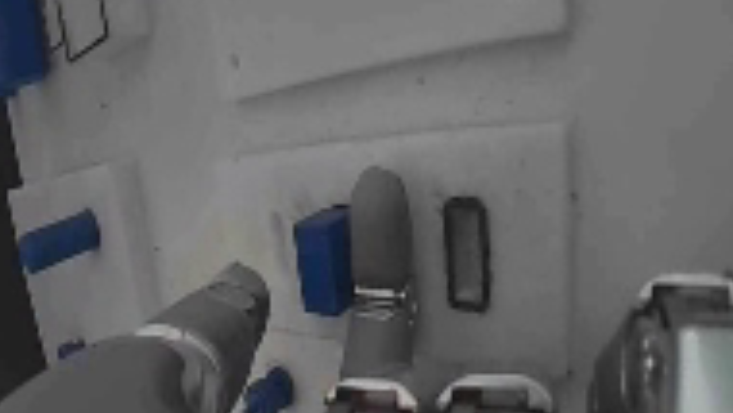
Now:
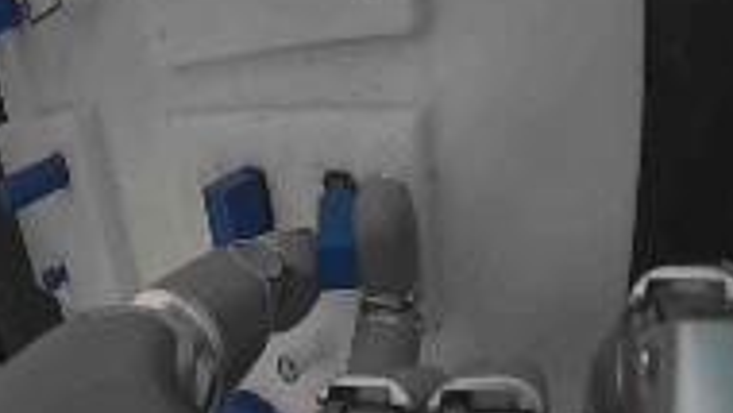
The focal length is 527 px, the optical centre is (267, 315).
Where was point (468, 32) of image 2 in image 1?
[615, 38]
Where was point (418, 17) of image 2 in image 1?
[567, 17]
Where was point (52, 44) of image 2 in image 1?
[85, 94]
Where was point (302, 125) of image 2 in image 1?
[414, 150]
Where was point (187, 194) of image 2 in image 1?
[254, 245]
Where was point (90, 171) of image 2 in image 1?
[126, 230]
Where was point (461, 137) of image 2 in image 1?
[605, 154]
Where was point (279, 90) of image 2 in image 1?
[379, 118]
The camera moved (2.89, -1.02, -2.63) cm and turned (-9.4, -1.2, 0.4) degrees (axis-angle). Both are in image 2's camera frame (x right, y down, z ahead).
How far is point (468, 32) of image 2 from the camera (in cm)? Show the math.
Same point in image 1: (615, 38)
Lens distortion: too large to triangulate
Depth by eye ≈ 10.6 cm
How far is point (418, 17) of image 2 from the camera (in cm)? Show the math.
Same point in image 1: (567, 17)
Lens distortion: too large to triangulate
Depth by eye ≈ 10.7 cm
